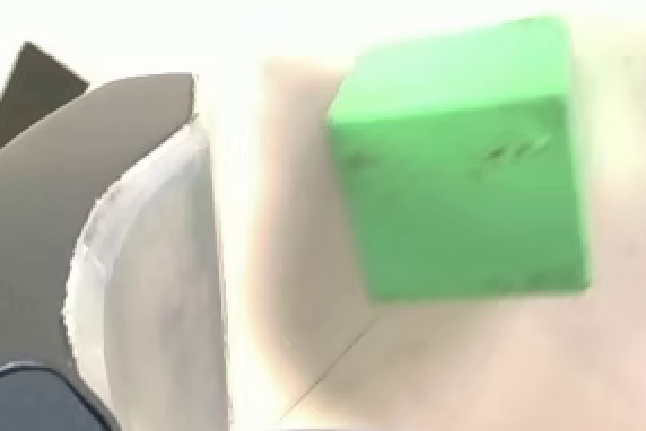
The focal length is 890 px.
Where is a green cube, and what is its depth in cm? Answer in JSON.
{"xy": [452, 129], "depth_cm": 14.7}
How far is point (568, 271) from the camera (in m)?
0.153
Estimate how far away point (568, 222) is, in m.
0.148
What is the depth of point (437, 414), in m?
0.228
